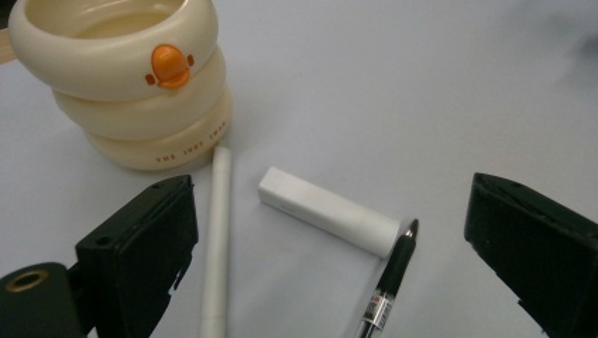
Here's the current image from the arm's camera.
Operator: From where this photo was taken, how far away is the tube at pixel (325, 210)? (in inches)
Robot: 7.3 in.
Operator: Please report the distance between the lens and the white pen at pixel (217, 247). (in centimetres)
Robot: 18.7 cm or so.
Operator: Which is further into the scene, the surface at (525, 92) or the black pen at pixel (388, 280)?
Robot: The surface at (525, 92).
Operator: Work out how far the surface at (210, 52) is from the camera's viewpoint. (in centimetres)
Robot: Roughly 17.3 cm from the viewpoint.
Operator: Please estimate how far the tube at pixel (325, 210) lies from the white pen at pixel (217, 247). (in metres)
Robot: Around 0.069 m, point to point.
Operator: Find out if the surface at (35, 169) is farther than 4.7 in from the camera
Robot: Yes.
